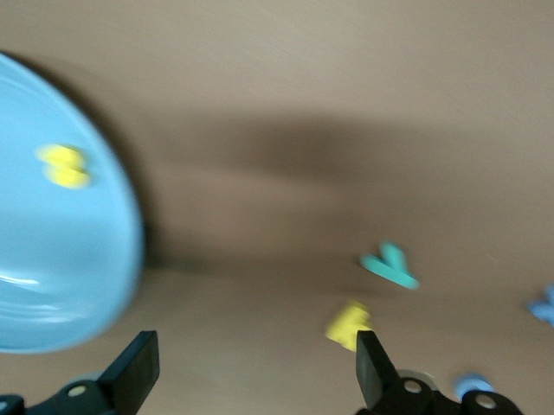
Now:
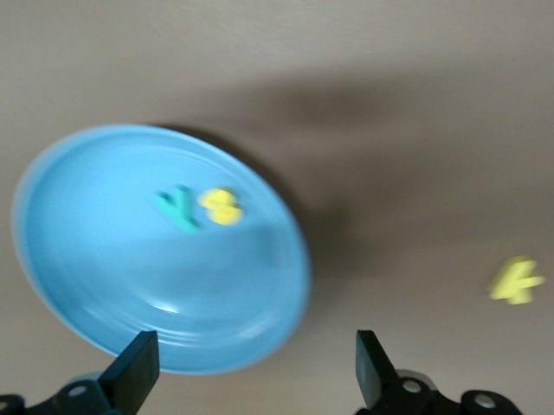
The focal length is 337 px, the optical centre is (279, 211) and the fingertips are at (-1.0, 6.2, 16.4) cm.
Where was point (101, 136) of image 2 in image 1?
out of view
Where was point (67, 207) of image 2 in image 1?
out of view
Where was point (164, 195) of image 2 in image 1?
out of view
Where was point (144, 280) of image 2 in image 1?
out of view
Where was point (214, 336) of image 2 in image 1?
[21, 309]
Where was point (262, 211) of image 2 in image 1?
[111, 190]
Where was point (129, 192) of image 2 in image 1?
out of view
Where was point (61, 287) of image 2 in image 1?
out of view
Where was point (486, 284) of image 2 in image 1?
[325, 321]
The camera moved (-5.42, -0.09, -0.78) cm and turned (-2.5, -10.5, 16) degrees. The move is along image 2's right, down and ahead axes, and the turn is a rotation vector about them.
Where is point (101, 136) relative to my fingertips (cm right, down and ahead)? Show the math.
Match in image 1: out of view, so can't triangulate
Depth ~ 19.6 cm
Right of the camera ~ -10.5 cm
Down from the camera ~ -4.4 cm
Offset = (right, down, depth) - fingertips = (-10.5, -4.4, 19.6) - (-1.0, 6.2, 16.4) = (-9.5, -10.6, 3.2) cm
Would the fingertips close on that exact spot? no
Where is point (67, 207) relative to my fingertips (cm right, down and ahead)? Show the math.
Match in image 1: out of view, so can't triangulate
Depth ~ 22.5 cm
Right of the camera ~ -14.4 cm
Down from the camera ~ -0.3 cm
Offset = (right, down, depth) - fingertips = (-14.4, -0.3, 22.5) - (-1.0, 6.2, 16.4) = (-13.4, -6.5, 6.1) cm
Would the fingertips close on that exact spot? no
